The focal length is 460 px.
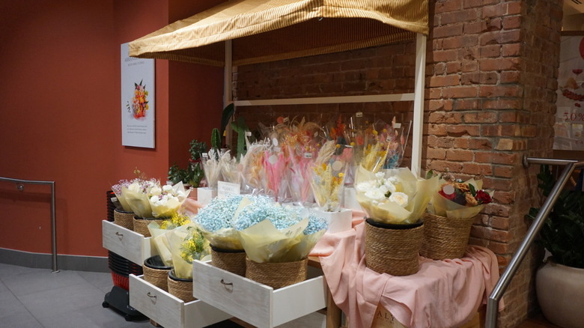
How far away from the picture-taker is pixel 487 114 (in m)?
2.40

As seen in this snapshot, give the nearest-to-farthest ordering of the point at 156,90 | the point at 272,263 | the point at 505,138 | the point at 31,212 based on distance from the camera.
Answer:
1. the point at 272,263
2. the point at 505,138
3. the point at 156,90
4. the point at 31,212

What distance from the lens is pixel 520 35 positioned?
229 centimetres

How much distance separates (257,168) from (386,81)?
101cm

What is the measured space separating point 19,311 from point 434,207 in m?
3.12

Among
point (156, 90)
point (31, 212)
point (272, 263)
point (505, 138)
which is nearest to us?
point (272, 263)

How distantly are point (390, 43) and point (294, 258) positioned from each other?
1.65 m

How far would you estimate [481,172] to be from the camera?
8.05 feet

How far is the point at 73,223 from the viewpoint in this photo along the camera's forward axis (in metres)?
4.40

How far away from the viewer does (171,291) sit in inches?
90.7

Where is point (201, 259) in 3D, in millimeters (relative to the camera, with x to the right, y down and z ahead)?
(-436, 461, 2234)

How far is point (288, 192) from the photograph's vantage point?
2617 millimetres

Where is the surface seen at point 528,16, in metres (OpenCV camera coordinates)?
(1.21, -0.76, 2.37)

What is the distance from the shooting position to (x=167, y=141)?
146 inches

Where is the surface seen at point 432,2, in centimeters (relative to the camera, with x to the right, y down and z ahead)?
(80, -91, 262)

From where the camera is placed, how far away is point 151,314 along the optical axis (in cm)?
231

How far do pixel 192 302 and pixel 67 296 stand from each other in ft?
7.12

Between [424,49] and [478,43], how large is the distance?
0.91 feet

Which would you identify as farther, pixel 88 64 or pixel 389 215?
pixel 88 64

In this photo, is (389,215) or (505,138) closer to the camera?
(389,215)

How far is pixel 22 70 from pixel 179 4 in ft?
5.97

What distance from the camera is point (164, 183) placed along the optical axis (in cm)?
377
